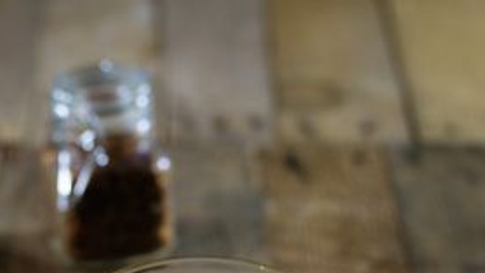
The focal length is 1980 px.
Who's closer to the camera, the glass jar or pixel (400,120)?
the glass jar
Guess how far pixel (336,178) is from the lens. Measure in centimeters.
94.9 centimetres
Could you estimate how far pixel (388,192) is from the camera? Measure in centimeters.
93.1 centimetres
does the camera sit more than 50 centimetres from pixel (473,247)
(Y/N)
Y
